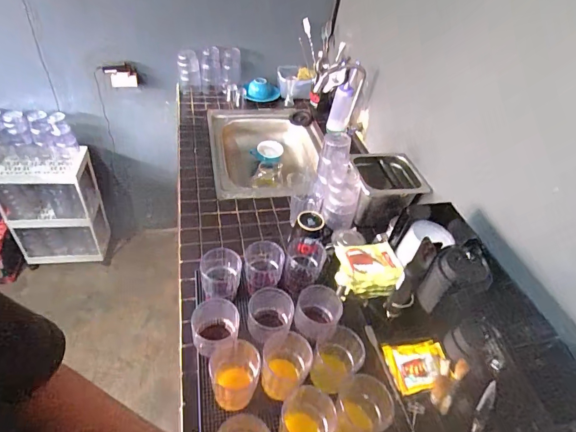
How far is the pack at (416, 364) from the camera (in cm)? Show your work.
Edges: (382, 355), (445, 355)
Real span ≈ 10.4 cm
Apparent span = 445 − 382 = 63 px
Focal length ≈ 360 px
Depth = focal length × real span / apparent span = 360 × 10.4 / 63 = 59.4 cm
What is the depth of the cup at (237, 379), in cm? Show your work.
Edges: (236, 340), (236, 411)
Real span ≈ 11.7 cm
Apparent span = 411 − 340 = 71 px
Depth = focal length × real span / apparent span = 360 × 11.7 / 71 = 59.3 cm
